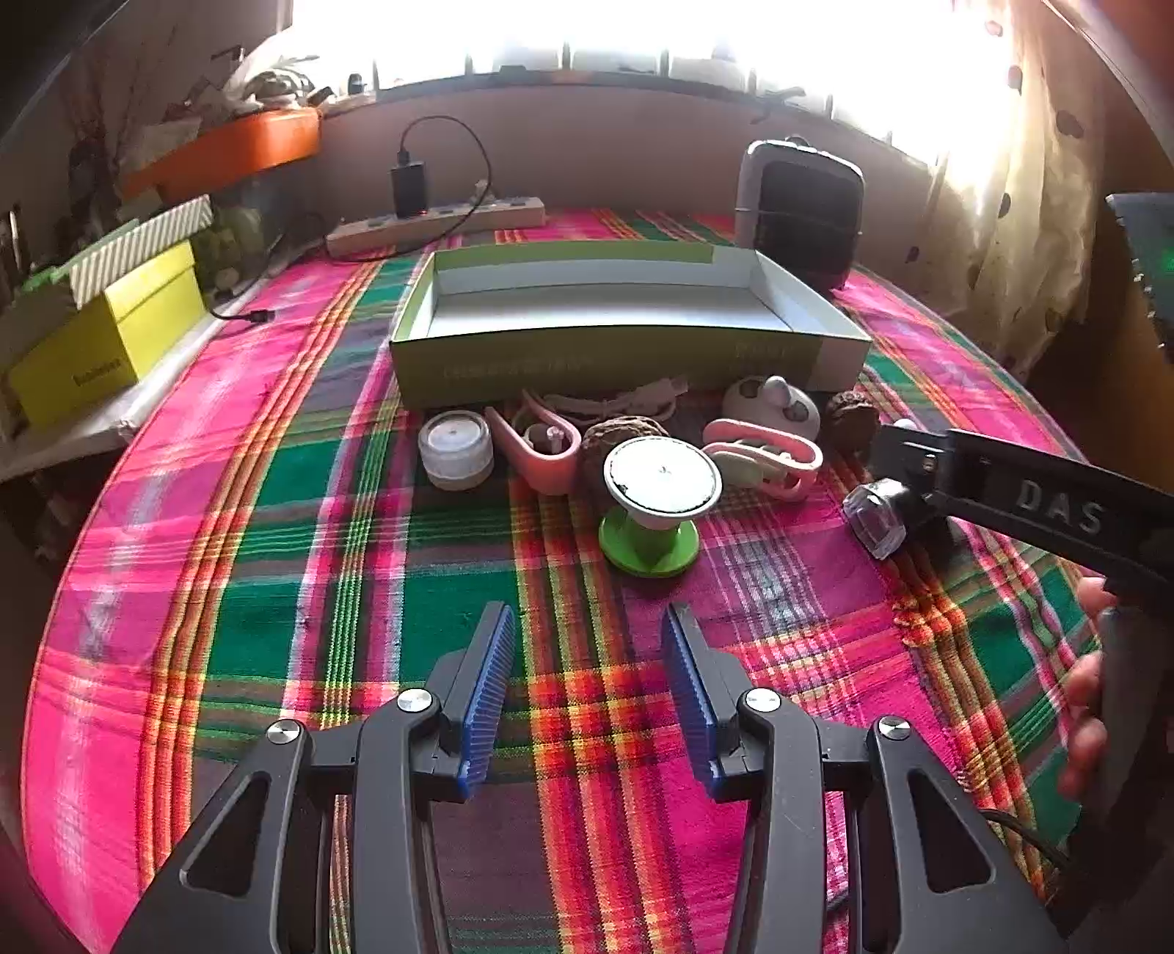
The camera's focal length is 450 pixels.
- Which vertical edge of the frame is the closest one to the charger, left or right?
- left
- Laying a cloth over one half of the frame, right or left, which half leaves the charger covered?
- left
